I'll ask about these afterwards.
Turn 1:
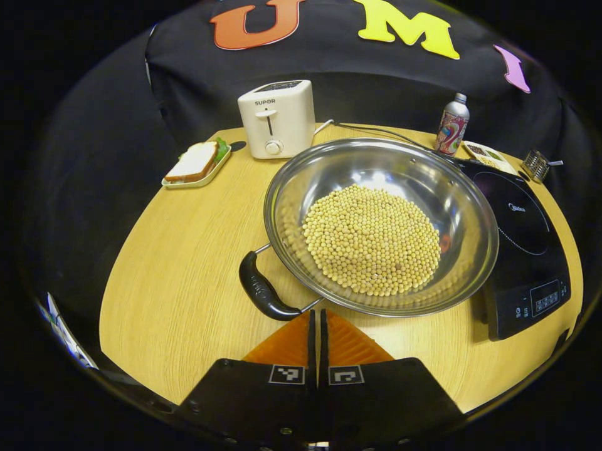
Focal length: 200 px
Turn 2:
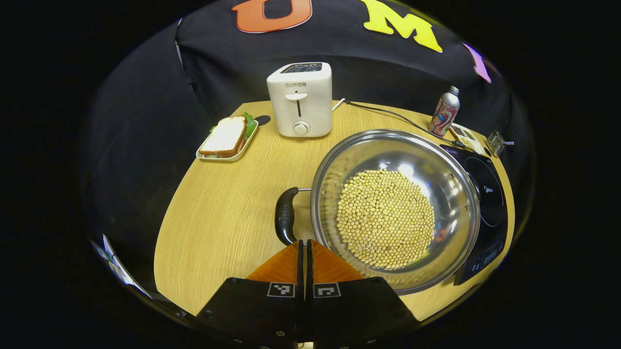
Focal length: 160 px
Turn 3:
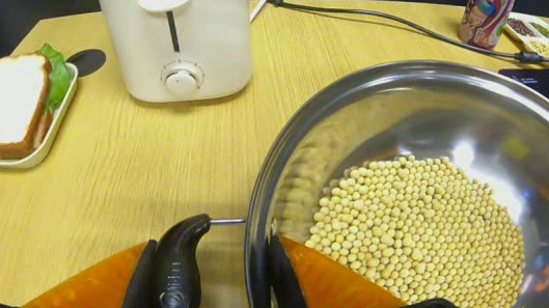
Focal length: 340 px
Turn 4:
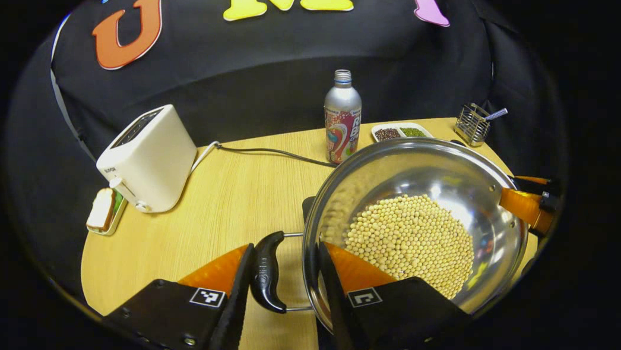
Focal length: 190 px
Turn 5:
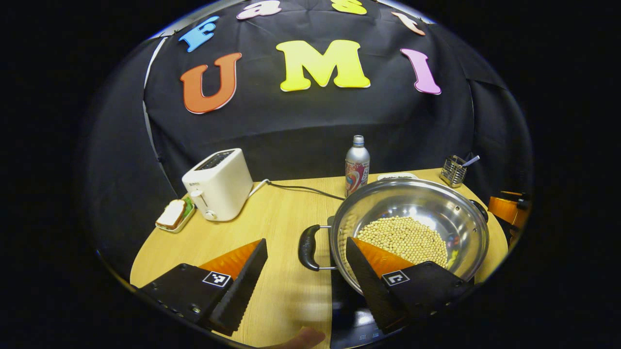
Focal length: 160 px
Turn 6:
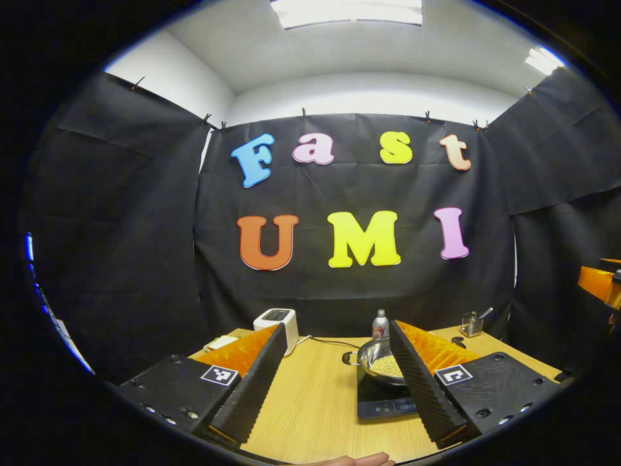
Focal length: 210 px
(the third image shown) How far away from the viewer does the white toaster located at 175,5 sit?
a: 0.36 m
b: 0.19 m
b
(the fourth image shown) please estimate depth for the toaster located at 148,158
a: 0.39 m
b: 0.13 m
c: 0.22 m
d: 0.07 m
c
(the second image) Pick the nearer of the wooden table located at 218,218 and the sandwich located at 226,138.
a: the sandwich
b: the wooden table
b
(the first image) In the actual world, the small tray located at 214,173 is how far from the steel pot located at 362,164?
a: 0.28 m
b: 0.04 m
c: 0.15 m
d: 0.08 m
a
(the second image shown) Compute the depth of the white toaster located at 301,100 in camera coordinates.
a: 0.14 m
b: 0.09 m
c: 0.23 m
c
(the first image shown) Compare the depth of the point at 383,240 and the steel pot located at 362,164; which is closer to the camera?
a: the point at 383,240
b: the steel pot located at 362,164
a
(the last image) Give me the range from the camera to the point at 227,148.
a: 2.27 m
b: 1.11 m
b
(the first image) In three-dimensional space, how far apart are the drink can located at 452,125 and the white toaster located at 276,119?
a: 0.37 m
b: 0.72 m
a
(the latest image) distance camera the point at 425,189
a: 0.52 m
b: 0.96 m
b
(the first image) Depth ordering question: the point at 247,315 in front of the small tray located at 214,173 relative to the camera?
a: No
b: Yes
b
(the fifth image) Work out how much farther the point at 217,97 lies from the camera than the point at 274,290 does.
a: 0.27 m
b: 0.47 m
a
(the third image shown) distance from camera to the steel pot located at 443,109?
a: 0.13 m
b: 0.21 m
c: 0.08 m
b
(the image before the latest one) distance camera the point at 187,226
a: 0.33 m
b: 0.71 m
a
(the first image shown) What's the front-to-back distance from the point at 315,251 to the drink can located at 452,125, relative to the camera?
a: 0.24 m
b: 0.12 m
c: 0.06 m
c
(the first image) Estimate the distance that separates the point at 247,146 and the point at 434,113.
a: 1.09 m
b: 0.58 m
b
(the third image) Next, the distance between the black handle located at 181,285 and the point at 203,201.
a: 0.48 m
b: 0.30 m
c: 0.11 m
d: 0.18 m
c
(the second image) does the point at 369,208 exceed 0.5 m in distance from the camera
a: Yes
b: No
b
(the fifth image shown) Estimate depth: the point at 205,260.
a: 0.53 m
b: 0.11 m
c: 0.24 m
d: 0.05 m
c
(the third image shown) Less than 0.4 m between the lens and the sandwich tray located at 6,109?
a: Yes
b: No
a
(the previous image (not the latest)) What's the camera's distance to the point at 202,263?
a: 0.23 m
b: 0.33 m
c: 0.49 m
a
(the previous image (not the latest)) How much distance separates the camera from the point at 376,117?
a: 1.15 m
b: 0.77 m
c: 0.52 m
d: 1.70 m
c
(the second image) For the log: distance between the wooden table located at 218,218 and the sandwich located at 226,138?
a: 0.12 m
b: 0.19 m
b
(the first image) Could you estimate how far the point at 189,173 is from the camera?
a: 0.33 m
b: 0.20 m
a
